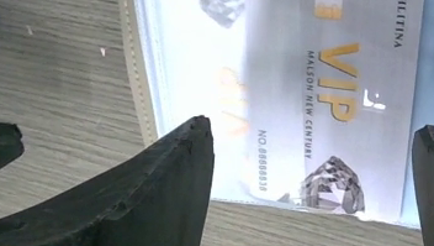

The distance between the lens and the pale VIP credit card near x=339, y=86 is 165 mm.
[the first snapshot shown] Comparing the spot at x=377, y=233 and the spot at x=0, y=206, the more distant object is the spot at x=0, y=206.
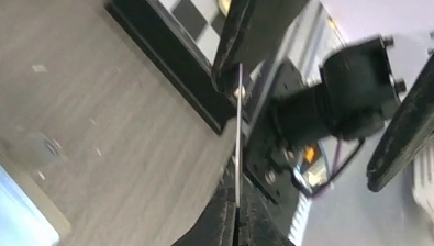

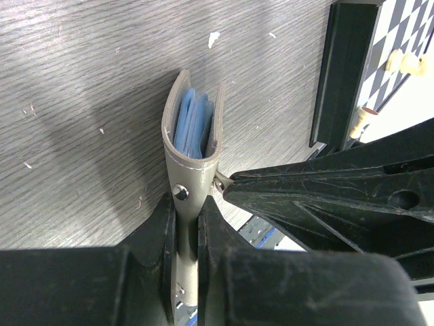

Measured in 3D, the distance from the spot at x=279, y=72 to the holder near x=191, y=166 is 170 mm.
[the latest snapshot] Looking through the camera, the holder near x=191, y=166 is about 99 mm away.
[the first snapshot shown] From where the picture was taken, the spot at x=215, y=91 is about 187 mm away.
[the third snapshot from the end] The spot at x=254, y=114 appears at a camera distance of 183 mm.
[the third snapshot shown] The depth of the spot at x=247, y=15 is 183 mm.
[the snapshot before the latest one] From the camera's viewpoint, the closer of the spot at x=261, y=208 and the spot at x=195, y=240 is the spot at x=195, y=240.
